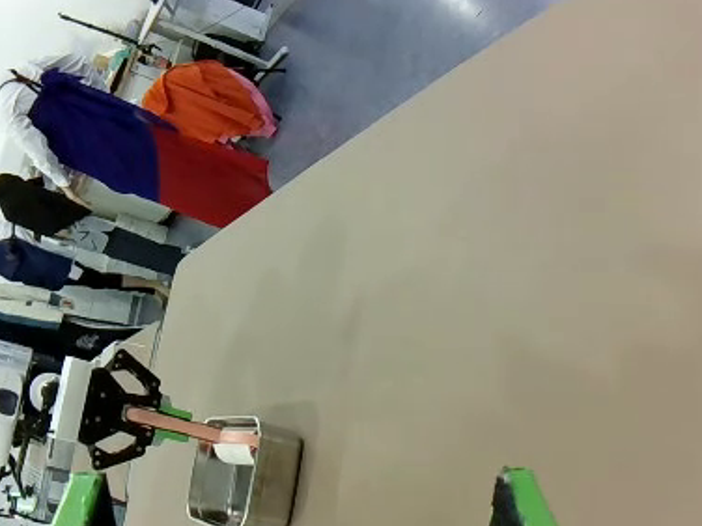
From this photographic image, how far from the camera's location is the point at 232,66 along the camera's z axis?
4.271 meters

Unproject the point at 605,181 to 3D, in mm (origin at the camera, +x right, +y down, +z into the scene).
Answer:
(177, -58, 446)

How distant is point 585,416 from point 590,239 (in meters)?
0.121

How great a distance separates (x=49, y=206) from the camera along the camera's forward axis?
360.0 centimetres

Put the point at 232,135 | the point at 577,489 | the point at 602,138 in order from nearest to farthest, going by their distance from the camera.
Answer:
the point at 577,489, the point at 602,138, the point at 232,135

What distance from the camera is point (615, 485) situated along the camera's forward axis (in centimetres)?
36.1

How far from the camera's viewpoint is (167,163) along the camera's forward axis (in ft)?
8.162

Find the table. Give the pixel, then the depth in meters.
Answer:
(534,265), 0.482 meters

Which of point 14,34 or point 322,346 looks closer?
point 322,346

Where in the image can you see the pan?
[239,482]

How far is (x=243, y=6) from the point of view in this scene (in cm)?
425.5

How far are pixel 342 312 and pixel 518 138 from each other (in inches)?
10.51

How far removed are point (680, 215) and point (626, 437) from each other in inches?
5.46

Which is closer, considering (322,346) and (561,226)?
(561,226)

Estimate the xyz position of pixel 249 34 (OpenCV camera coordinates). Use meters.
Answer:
(-0.659, -1.529, 4.293)

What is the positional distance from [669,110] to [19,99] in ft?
7.725

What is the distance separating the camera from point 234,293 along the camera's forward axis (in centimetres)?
100.5

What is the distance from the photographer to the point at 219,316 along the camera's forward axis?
1029 mm

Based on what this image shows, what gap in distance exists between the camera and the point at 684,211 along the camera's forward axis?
0.381 metres
